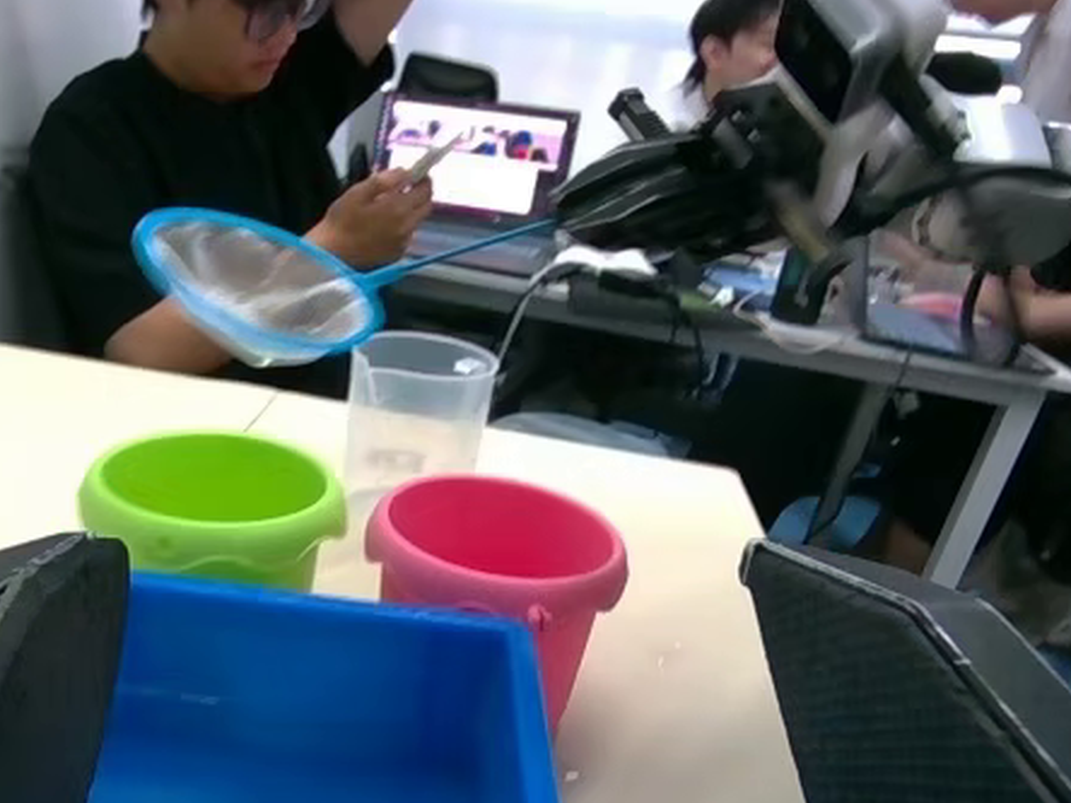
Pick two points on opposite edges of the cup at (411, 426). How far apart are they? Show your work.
Actual size: about 9.0 cm
Edges: (347, 421), (482, 432)
Apparent size = sqrt((482 - 347)^2 + (432 - 421)^2) = 135 px
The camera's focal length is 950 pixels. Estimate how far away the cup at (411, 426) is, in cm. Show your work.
Distance = focal length * actual size / apparent size = 950 * 9.0 / 135 = 63.3 cm
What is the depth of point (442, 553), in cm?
46.7
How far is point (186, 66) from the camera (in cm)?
99.3
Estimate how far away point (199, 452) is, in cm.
48.1
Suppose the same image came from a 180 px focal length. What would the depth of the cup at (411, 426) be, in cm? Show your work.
Distance = focal length * actual size / apparent size = 180 * 9.0 / 135 = 12.0 cm
